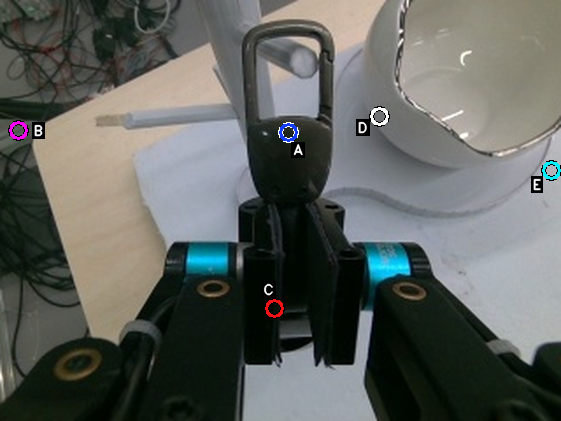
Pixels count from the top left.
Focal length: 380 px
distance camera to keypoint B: 1.030 m
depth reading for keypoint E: 0.306 m
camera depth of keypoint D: 0.259 m
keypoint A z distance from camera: 0.104 m
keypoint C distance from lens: 0.083 m
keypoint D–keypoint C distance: 0.206 m
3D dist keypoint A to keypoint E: 0.288 m
